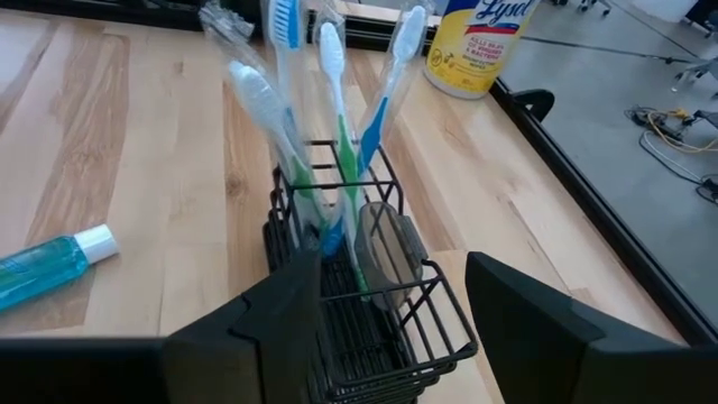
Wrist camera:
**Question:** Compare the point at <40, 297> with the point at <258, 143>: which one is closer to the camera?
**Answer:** The point at <40, 297>.

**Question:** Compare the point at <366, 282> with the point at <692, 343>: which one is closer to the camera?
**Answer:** The point at <366, 282>.

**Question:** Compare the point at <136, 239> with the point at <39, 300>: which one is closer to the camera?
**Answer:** The point at <39, 300>.

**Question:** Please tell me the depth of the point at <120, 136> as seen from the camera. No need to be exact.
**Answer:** 34 centimetres.

